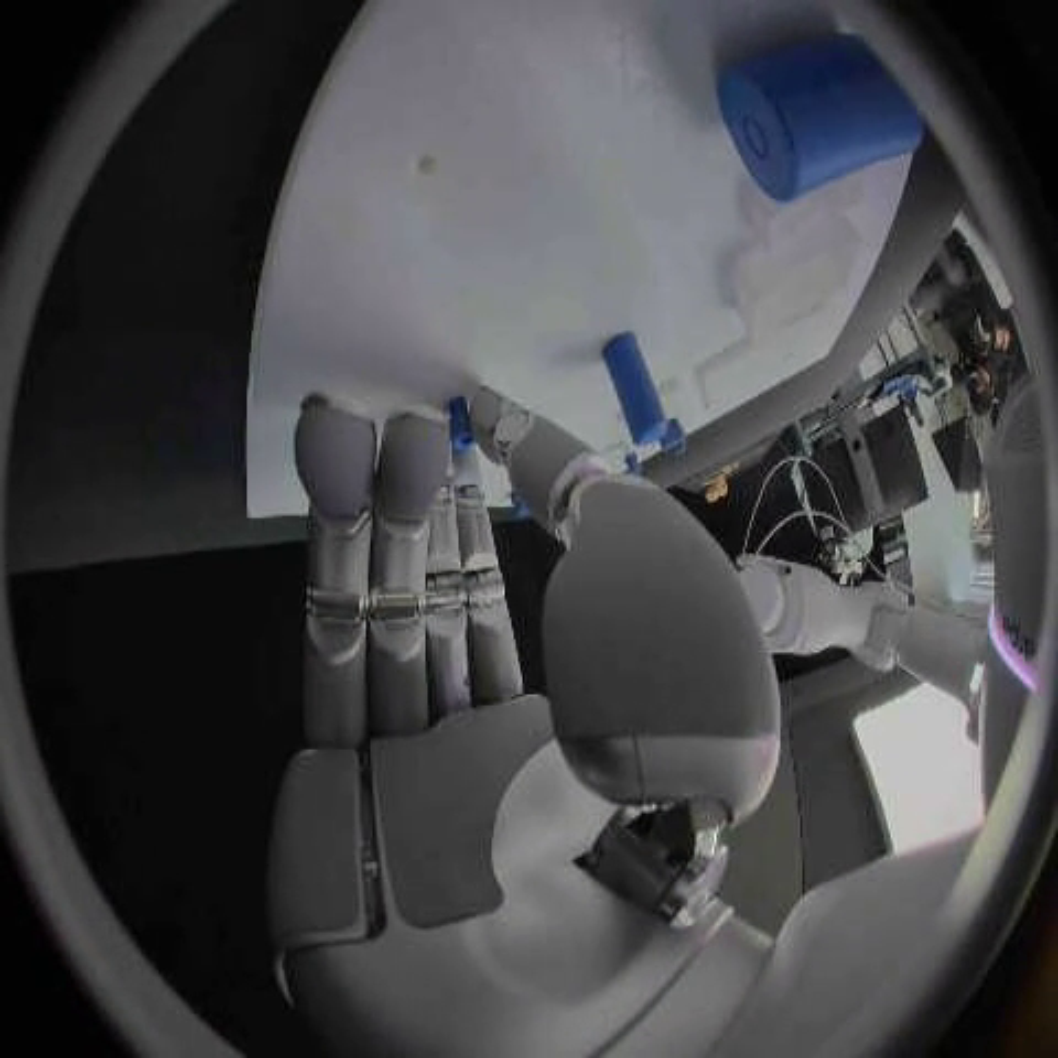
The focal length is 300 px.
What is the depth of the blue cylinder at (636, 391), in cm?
10.6
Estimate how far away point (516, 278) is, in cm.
8.4
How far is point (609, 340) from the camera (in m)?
0.13
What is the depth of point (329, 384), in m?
0.09
